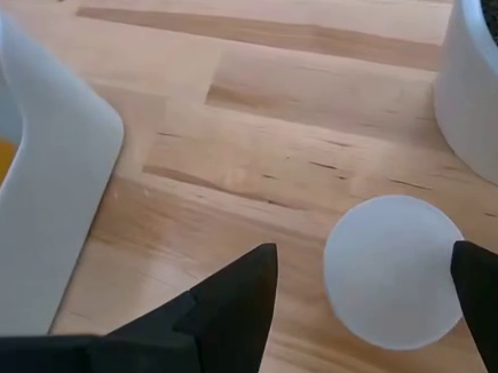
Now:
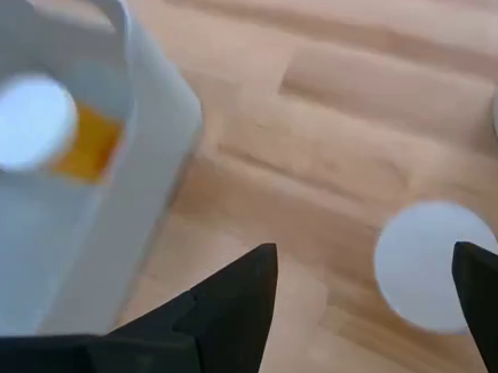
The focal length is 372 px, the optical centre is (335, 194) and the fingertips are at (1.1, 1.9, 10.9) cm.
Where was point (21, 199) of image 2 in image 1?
out of view
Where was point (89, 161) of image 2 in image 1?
out of view
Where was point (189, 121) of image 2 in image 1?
[106, 140]
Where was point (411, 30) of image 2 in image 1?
[340, 25]
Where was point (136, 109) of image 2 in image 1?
[27, 126]
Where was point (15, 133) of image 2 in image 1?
out of view
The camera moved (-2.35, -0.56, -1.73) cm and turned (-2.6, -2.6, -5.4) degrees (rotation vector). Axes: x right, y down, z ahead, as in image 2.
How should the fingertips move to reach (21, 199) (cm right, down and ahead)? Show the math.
Match in image 1: out of view, so can't triangulate
Depth by eye ≈ 23.9 cm
Right of the camera ≈ -20.5 cm
Down from the camera ≈ 0.3 cm
Offset = (right, down, depth) - fingertips = (-20.5, 0.3, 23.9) - (1.1, 1.9, 10.9) = (-21.6, -1.6, 13.0) cm
If I closed now, would that point be between the fingertips? no
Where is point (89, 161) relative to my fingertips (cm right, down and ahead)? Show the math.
Match in image 1: out of view, so can't triangulate
Depth by eye ≈ 19.0 cm
Right of the camera = (x - centre x) · depth / focal length = (89 - 335) · 19.0 / 372 = -12.6 cm
Down from the camera = (y - centre y) · depth / focal length = (161 - 194) · 19.0 / 372 = -1.7 cm
Offset = (right, down, depth) - fingertips = (-12.6, -1.7, 19.0) - (1.1, 1.9, 10.9) = (-13.7, -3.6, 8.1) cm
If I closed now, would that point be between the fingertips? no
